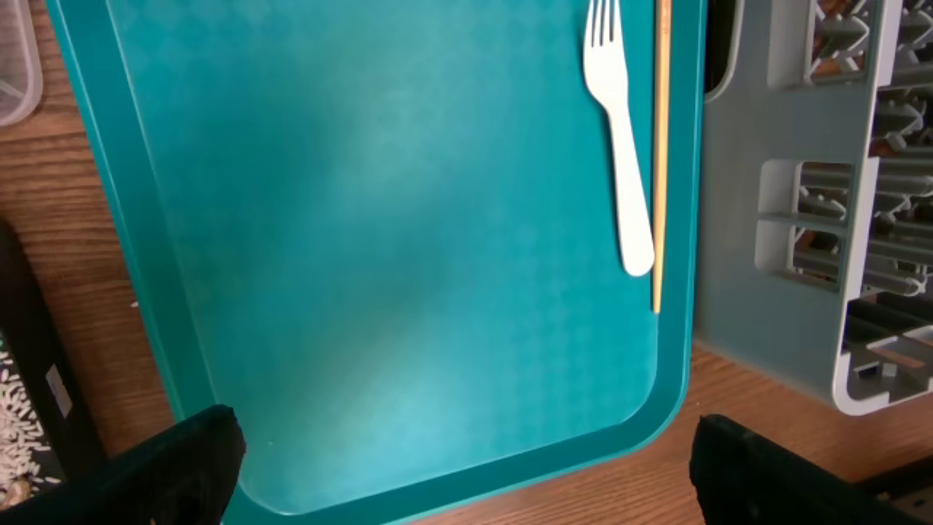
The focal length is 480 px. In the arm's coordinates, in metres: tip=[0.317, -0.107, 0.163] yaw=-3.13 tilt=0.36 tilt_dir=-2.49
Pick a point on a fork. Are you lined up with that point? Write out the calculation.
Fork: at (604, 51)
Going straight down, the gripper lands at: (375, 253)
Offset right in the picture ≈ 0.124 m
Offset up in the picture ≈ 0.106 m
Picture right, in the arm's axes = (cos(yaw), sin(yaw)) = (cos(-3.13), sin(-3.13)) = (-1.000, -0.012)
Picture up, in the arm's axes = (-sin(yaw), cos(yaw)) = (0.012, -1.000)
Move = offset right × picture right + offset up × picture up = 0.124 × (-1.000, -0.012) + 0.106 × (0.012, -1.000) = (-0.123, -0.107) m
Target = tip + move = (0.317, -0.107) + (-0.123, -0.107) = (0.194, -0.214) m
Length of the move = √((-0.123)² + (-0.107)²) = 0.163 m
Lined up (within 0.02 m)? 0.163 ≥ 0.02, so no
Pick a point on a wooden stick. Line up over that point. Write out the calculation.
Wooden stick: at (662, 56)
Going straight down, the gripper lands at: (375, 253)
Offset right in the picture ≈ 0.162 m
Offset up in the picture ≈ 0.105 m
Picture right, in the arm's axes = (cos(yaw), sin(yaw)) = (cos(-3.13), sin(-3.13)) = (-1.000, -0.012)
Picture up, in the arm's axes = (-sin(yaw), cos(yaw)) = (0.012, -1.000)
Move = offset right × picture right + offset up × picture up = 0.162 × (-1.000, -0.012) + 0.105 × (0.012, -1.000) = (-0.161, -0.107) m
Target = tip + move = (0.317, -0.107) + (-0.161, -0.107) = (0.156, -0.214) m
Length of the move = √((-0.161)² + (-0.107)²) = 0.193 m
Lined up to begin with (within 0.02 m)? 0.193 ≥ 0.02, so no
